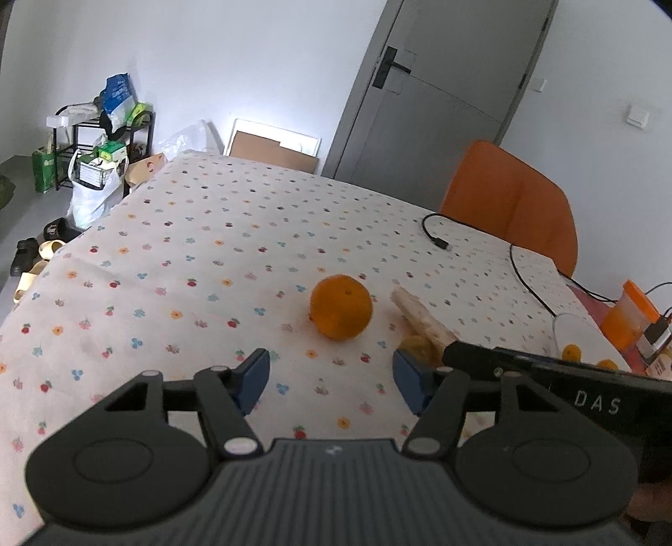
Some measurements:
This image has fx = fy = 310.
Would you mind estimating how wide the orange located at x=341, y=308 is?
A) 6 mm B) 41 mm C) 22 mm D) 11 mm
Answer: B)
